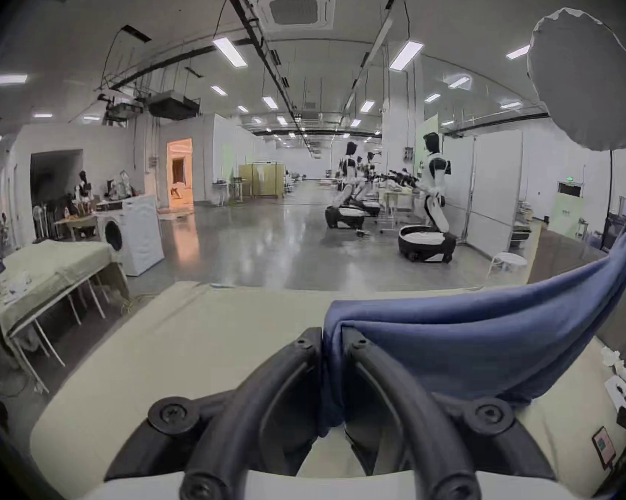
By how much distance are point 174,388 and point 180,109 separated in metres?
7.172

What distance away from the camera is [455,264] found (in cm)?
215.7

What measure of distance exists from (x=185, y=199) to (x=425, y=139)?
7249 millimetres

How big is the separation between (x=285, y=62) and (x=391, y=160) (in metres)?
4.973

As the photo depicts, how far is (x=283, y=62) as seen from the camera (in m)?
5.183

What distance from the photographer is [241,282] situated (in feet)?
6.416

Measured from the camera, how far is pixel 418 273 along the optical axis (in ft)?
6.698

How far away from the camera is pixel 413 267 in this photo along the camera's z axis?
2.193 meters

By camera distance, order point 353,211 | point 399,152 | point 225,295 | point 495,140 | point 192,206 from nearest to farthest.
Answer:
point 225,295 < point 495,140 < point 353,211 < point 399,152 < point 192,206

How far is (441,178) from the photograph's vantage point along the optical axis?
1932mm

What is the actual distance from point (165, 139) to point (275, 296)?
25.564 feet

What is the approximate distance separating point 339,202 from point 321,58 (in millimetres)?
5378

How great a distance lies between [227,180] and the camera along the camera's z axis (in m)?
6.595

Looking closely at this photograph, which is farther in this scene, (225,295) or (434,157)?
(434,157)

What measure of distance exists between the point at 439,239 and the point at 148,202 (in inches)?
133.36

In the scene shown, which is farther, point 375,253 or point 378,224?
point 378,224

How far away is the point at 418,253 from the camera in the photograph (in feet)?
7.362

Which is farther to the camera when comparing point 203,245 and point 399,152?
point 399,152

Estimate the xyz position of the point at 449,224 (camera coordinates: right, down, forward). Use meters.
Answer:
(2.422, -0.437, 3.233)

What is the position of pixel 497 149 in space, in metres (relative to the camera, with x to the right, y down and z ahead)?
(2.440, -1.320, 1.860)

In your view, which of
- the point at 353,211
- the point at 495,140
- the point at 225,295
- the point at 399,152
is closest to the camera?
the point at 225,295

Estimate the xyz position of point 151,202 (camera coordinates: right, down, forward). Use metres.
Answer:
(-1.904, -0.518, 1.976)

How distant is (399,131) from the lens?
4.725 m
